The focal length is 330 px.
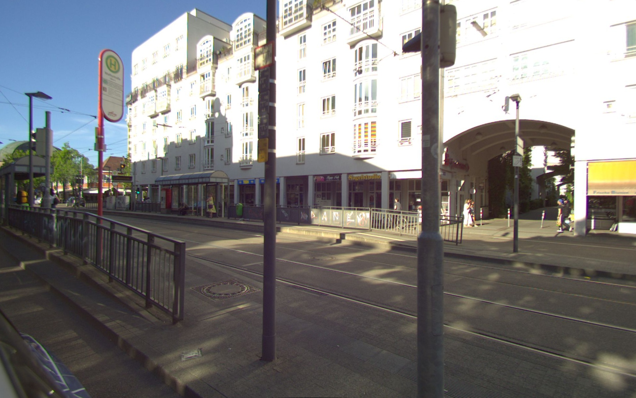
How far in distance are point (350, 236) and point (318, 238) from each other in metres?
1.38

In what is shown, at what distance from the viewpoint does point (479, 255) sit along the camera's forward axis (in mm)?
8887

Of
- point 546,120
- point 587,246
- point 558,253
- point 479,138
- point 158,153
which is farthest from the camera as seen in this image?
point 158,153

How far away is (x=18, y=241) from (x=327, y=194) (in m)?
21.5

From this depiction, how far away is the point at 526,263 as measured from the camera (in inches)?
316

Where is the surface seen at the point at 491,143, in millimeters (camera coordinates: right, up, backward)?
(12784, 3815, -23704)

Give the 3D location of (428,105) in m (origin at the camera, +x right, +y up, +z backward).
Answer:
(0.71, 0.55, -2.03)

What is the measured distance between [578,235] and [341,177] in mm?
14115

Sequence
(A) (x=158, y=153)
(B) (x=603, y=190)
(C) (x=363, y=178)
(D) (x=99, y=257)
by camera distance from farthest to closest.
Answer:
(A) (x=158, y=153)
(C) (x=363, y=178)
(B) (x=603, y=190)
(D) (x=99, y=257)

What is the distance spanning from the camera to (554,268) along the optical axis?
25.2 ft

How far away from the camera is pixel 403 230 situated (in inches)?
791

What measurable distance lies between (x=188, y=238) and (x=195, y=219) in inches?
303

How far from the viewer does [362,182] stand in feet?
85.2

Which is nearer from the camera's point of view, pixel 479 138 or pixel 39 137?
pixel 39 137

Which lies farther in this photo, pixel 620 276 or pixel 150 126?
pixel 150 126

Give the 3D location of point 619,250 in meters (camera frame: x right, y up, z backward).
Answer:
(10.66, -1.77, -11.49)

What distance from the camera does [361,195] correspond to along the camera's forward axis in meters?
31.8

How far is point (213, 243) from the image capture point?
1159 cm

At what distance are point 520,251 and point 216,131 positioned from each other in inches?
1235

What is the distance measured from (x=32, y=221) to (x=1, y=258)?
163 cm

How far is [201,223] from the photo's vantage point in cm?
1926

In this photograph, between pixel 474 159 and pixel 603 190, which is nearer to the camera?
pixel 603 190

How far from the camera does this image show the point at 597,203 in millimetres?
19077
